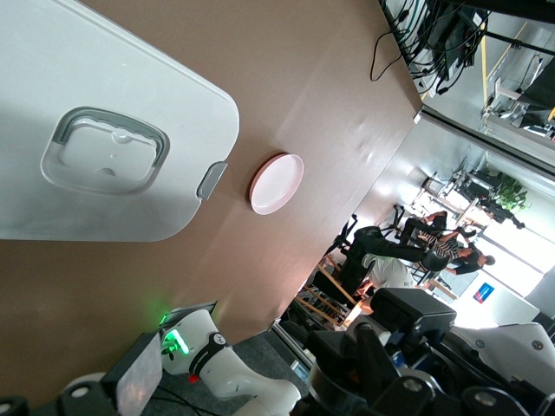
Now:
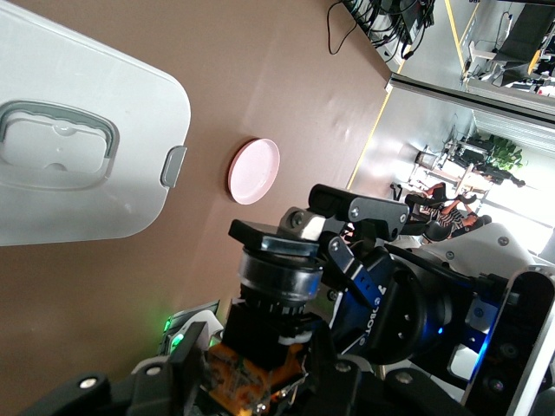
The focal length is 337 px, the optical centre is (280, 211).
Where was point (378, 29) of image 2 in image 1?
[419, 61]
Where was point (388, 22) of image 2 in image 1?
[429, 57]
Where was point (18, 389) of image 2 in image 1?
[14, 365]
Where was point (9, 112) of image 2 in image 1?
[76, 117]
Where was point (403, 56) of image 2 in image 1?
[438, 91]
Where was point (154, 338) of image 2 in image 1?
[149, 330]
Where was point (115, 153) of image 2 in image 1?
[162, 163]
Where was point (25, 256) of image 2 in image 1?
[47, 240]
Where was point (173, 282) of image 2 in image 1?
[178, 279]
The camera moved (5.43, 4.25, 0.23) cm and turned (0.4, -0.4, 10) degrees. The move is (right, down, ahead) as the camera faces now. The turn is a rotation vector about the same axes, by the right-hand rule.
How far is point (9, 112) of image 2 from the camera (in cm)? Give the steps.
In image 1: (76, 117)
Lens distortion: small
Without the rotation = (76, 117) rotated by (-0.4, 0.4, -10) degrees = (67, 156)
Parallax in x = 67 − 9 = 58 px
Pixels from centre = 67 − 280 = -213 px
Depth = (focal length × move right − pixels from centre × move ahead) ÷ parallax = (337 × 5.43 − (-213) × 0.23) ÷ 58 = (1829.91 − (-48.99)) ÷ 58 = 1878.9 ÷ 58 = 32.4 cm
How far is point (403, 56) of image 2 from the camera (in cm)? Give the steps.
In image 1: (438, 91)
Lens distortion: small
Without the rotation = (438, 91) rotated by (-0.4, 0.4, -10) degrees = (417, 67)
Parallax in x = 417 − 403 = 14 px
Pixels from centre = 417 − 280 = 137 px
Depth = (focal length × move right − pixels from centre × move ahead) ÷ parallax = (337 × 5.43 − 137 × 0.23) ÷ 14 = (1829.91 − 31.51) ÷ 14 = 1798.4 ÷ 14 = 128.5 cm
